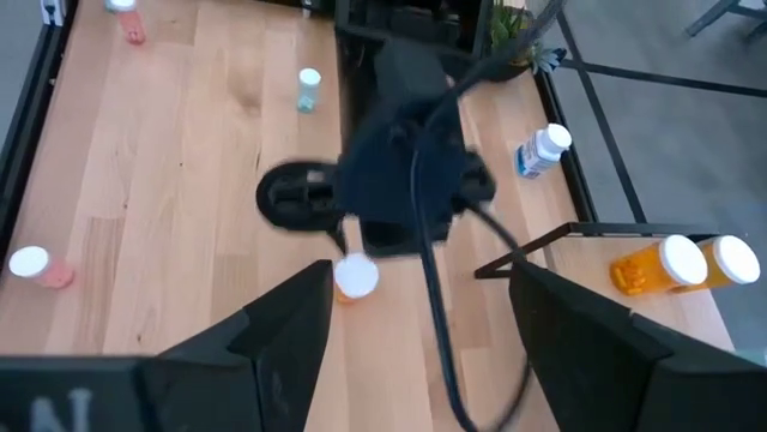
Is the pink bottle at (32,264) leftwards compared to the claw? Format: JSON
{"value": true}

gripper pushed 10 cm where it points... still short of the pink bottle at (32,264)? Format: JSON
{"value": true}

